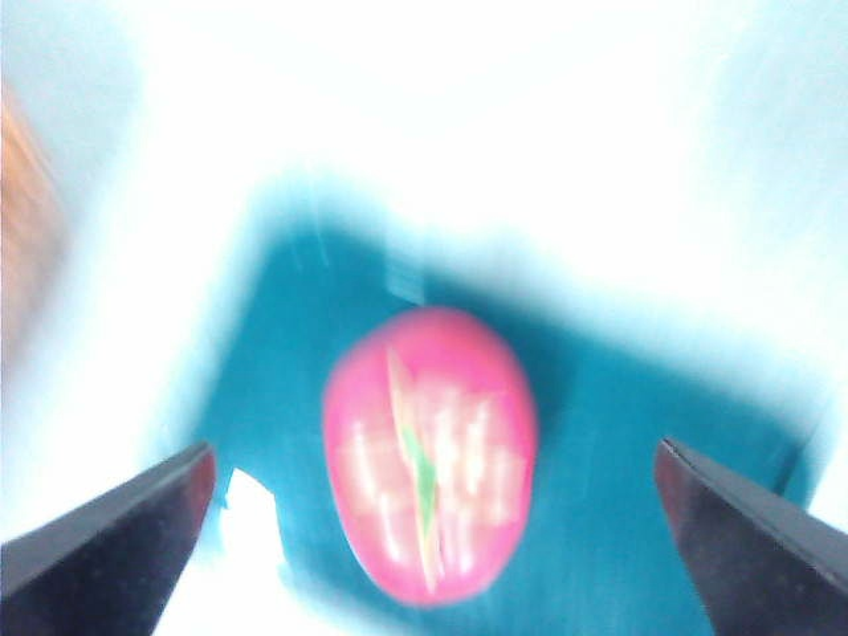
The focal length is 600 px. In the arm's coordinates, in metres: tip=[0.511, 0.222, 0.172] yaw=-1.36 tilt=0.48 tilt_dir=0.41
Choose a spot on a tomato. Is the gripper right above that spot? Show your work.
Tomato: at (432, 452)
Where the gripper would land: (458, 429)
Error right in the image ~ -0.008 m
Error up in the image ~ -0.008 m
Image right, in the arm's axes = (cos(yaw), sin(yaw)) = (cos(-1.36), sin(-1.36)) = (0.209, -0.978)
Image up, in the arm's axes = (-sin(yaw), cos(yaw)) = (0.978, 0.209)
Move = error right * image right + error up * image up = -0.008 * (0.209, -0.978) + (-0.008) * (0.978, 0.209) = (-0.009, 0.006) m
New position = tip + move = (0.511, 0.222) + (-0.009, 0.006) = (0.502, 0.228) m
Length of the move = sqrt((-0.009)**2 + 0.006**2) = 0.011 m
Lined up (within 0.02 m)? 0.011 < 0.02, so yes
